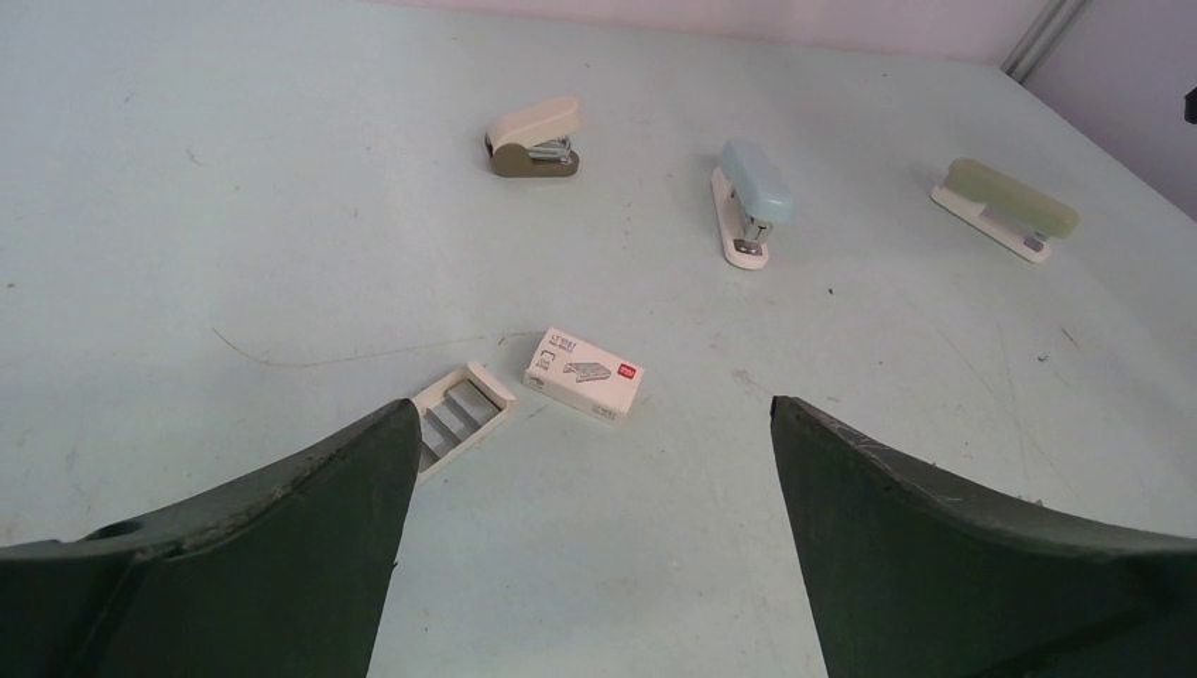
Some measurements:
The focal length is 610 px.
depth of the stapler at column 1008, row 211 Roughly 49.6cm.
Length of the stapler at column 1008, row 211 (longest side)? Roughly 9.6cm.
